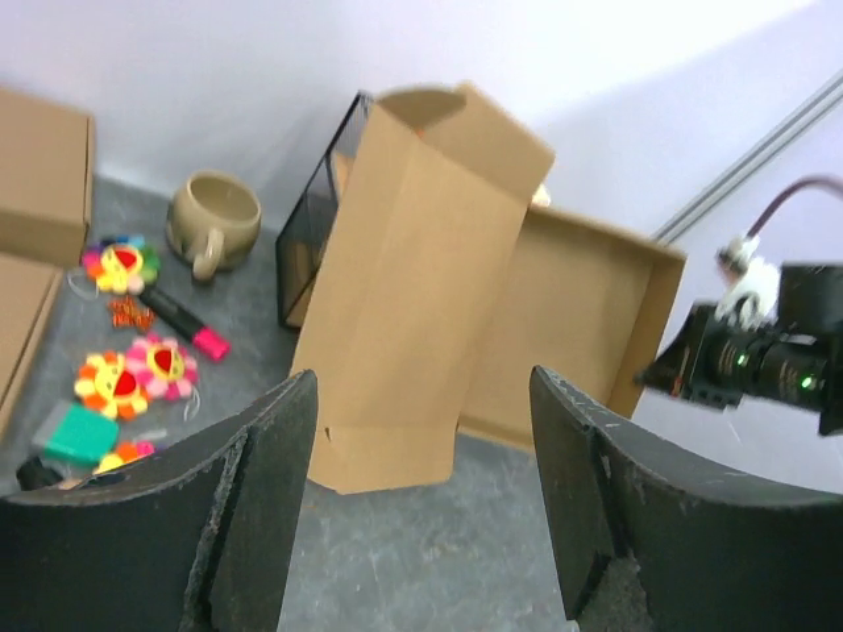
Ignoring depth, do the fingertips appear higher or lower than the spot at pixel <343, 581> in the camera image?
higher
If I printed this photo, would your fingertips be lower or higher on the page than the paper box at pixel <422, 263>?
lower
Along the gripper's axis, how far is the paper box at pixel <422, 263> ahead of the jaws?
~24.5 cm
